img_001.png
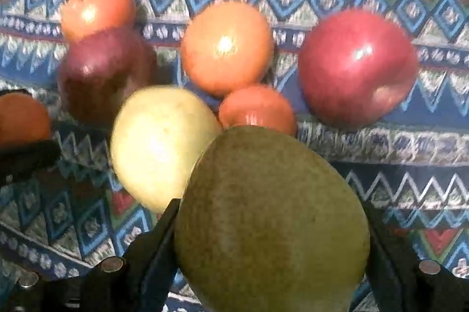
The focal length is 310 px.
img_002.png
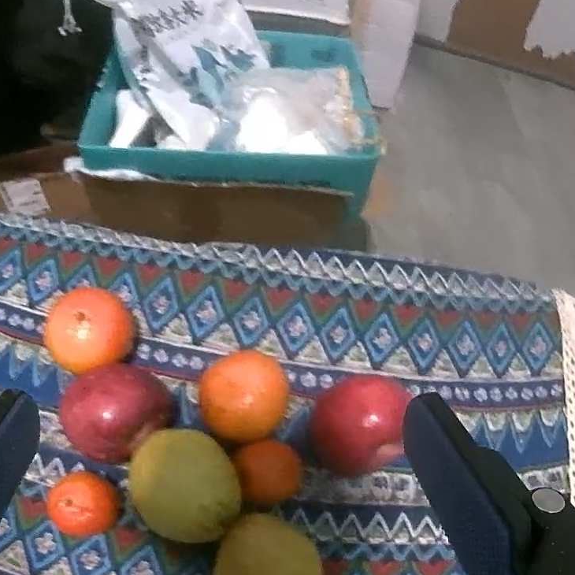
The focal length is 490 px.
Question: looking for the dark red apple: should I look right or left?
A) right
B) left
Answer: B

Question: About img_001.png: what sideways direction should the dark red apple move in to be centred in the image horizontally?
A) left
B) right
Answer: A

